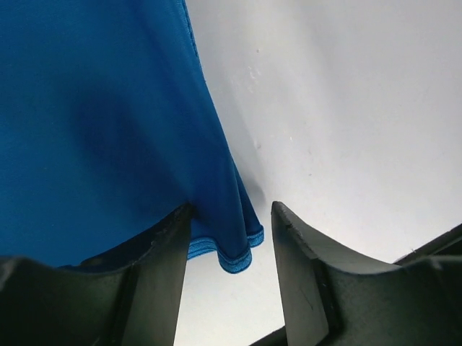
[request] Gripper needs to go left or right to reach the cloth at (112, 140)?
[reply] Left.
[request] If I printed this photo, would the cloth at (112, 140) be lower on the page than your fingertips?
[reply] No.
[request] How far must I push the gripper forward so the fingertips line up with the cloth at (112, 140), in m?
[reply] 0.009m.
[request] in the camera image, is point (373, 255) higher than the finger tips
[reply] No.
